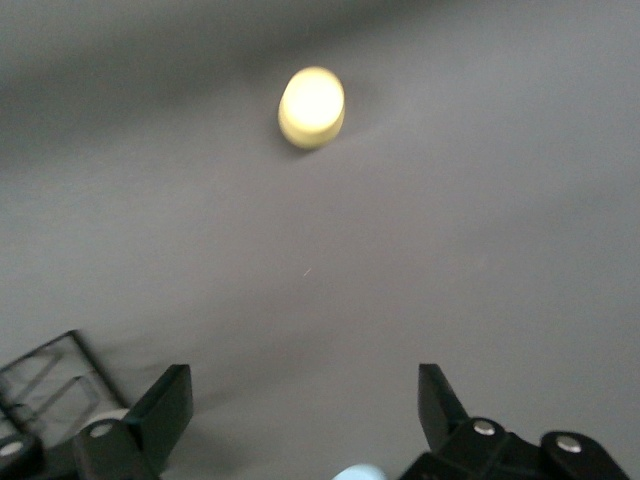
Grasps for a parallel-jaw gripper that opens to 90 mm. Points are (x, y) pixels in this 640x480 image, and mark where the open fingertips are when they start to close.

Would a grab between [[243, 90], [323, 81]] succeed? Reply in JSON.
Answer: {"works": false, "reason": "finger_hits_object"}

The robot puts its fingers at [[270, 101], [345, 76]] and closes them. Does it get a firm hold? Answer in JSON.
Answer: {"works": true}

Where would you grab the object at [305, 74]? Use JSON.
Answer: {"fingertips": [[272, 100], [348, 118]]}

